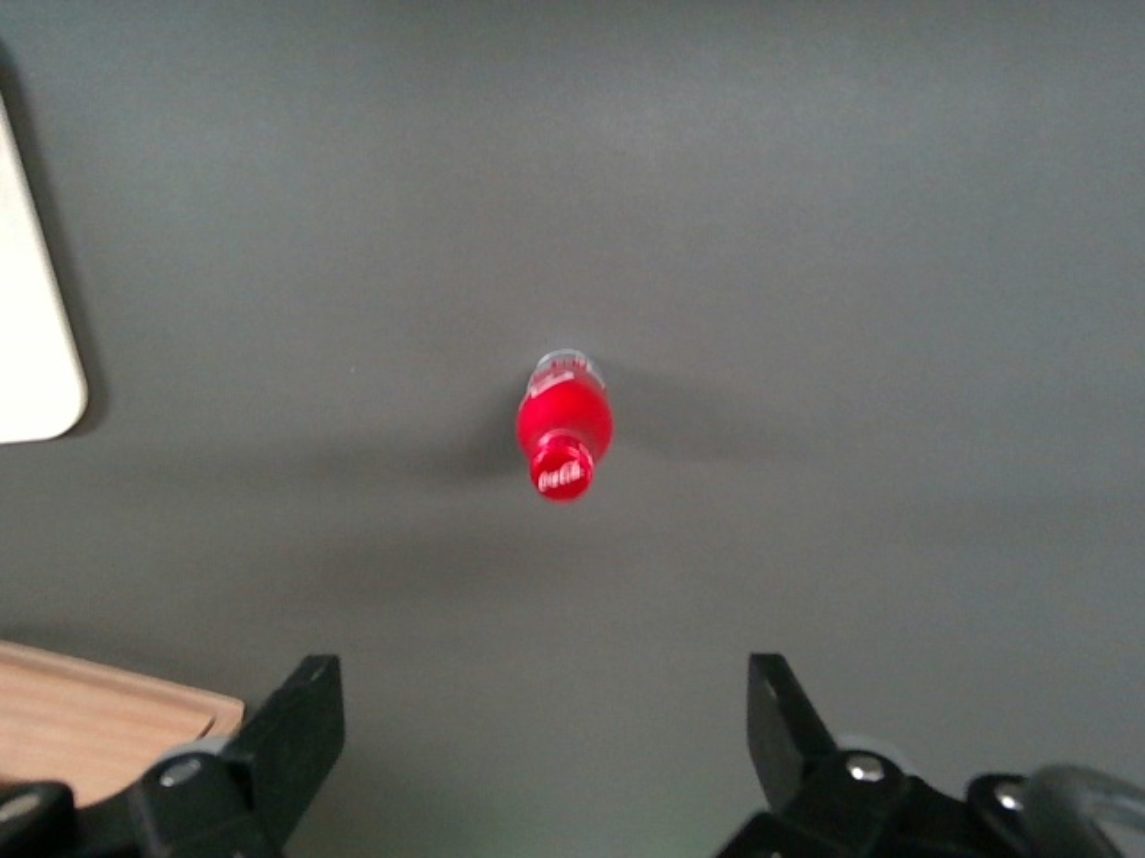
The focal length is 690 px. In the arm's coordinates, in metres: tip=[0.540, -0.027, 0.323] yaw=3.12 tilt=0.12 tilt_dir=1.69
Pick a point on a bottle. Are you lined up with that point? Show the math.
Bottle: pixel (566, 415)
Spot straight below the gripper: (552, 474)
Error right in the picture ≈ 0.006 m
Error up in the picture ≈ 0.016 m
Picture right, in the arm's axes = (cos(yaw), sin(yaw)) = (cos(3.12), sin(3.12)) = (-1.000, 0.022)
Picture up, in the arm's axes = (-sin(yaw), cos(yaw)) = (-0.022, -1.000)
Move = error right * picture right + error up * picture up = 0.006 * (-1.000, 0.022) + 0.016 * (-0.022, -1.000) = (-0.006, -0.016) m
Target = tip + move = (0.540, -0.027) + (-0.006, -0.016) = (0.534, -0.043) m
Length of the move = sqrt((-0.006)^2 + (-0.016)^2) = 0.017 m
Lined up (within 0.02 m)? 0.017 < 0.02, so yes
